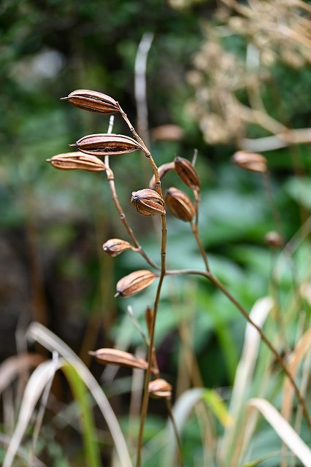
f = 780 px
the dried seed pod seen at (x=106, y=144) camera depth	0.350 m
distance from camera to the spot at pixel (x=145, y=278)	0.391 m
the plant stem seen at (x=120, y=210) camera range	0.384 m
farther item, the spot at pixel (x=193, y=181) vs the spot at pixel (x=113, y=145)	The spot at pixel (x=193, y=181)
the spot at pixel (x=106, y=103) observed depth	0.358 m
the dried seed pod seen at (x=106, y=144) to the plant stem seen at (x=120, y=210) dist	0.045 m
